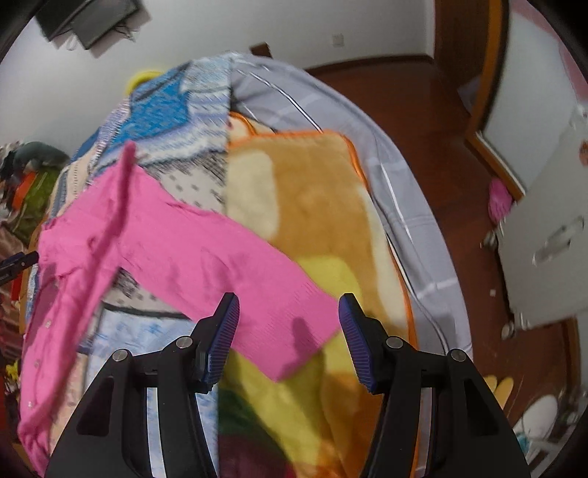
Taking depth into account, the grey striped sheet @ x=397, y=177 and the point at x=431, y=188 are 65.7cm apart.
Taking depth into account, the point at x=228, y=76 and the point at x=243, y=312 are 51.9cm apart.
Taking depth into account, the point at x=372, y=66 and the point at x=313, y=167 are 168.6cm apart.
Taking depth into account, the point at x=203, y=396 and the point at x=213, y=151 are 29.5cm apart.
